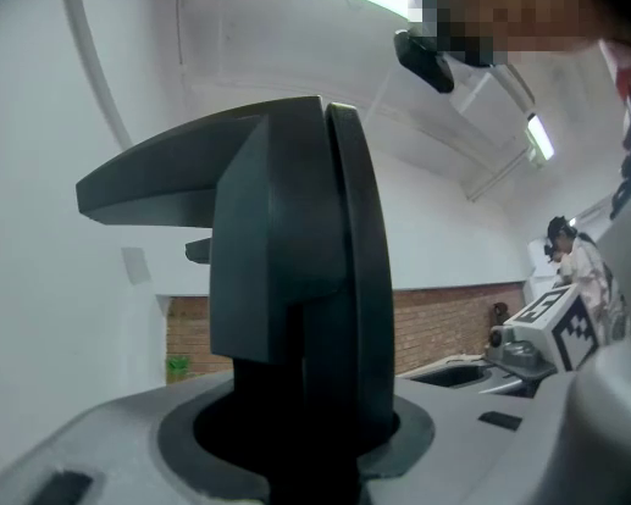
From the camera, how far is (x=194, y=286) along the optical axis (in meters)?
0.938

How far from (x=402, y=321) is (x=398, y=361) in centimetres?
33.6

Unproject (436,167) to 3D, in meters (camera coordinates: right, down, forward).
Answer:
(1.571, -1.118, 2.124)

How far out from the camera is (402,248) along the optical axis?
1.544 metres

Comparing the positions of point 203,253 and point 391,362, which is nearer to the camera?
point 391,362

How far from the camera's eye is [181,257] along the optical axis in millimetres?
975

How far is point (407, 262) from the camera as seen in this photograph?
1493 millimetres

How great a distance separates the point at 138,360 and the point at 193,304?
0.495 meters

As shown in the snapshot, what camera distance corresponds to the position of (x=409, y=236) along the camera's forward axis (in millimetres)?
1639

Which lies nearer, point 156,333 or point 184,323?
point 156,333

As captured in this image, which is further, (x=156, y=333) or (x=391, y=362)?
(x=156, y=333)

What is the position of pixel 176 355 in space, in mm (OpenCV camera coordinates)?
(-870, 640, 849)

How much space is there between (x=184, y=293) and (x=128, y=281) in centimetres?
35.7

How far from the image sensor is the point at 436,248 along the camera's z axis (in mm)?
1702

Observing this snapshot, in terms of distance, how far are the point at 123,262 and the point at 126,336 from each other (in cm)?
41.9

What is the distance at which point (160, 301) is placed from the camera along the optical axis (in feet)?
2.939

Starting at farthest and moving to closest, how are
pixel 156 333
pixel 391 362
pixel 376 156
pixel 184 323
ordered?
pixel 376 156 > pixel 184 323 > pixel 156 333 > pixel 391 362

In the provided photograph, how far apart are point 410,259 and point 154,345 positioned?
1.984 meters

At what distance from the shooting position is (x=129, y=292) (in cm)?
73.8

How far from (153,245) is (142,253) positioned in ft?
0.289

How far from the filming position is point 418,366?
1306 millimetres

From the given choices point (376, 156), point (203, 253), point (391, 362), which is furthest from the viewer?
point (376, 156)

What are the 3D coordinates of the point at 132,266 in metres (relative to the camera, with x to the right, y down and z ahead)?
(-1.042, 0.053, 0.755)
